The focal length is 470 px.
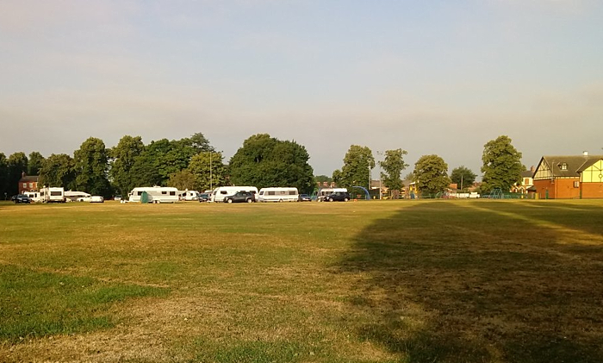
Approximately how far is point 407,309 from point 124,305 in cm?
478

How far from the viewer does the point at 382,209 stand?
44.2 m

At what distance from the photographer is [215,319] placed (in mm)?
7117

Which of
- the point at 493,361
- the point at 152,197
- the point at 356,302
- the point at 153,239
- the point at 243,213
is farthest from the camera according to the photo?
the point at 152,197

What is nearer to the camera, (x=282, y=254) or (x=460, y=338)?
(x=460, y=338)

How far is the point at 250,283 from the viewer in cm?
994

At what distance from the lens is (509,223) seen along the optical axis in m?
26.1

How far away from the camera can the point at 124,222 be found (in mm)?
29297

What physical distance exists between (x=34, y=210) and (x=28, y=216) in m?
13.0

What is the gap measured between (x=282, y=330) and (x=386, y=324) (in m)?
1.54

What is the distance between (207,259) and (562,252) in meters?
10.7

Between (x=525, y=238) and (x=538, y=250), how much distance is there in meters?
3.81

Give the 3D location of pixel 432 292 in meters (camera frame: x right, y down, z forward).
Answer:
(2.51, 2.12, 9.00)

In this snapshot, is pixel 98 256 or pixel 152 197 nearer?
pixel 98 256

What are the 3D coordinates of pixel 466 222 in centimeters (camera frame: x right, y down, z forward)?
(948, 238, 2709)

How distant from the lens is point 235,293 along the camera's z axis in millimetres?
8945

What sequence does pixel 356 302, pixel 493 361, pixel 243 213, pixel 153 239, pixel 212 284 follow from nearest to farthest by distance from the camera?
pixel 493 361 → pixel 356 302 → pixel 212 284 → pixel 153 239 → pixel 243 213

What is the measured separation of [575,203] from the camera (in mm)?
55125

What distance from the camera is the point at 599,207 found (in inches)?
1769

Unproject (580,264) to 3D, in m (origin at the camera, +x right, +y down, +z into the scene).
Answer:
(7.19, 2.13, 12.16)

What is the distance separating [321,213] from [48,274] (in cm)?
2930

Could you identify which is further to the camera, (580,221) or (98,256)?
(580,221)

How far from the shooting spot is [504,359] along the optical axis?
5.45m
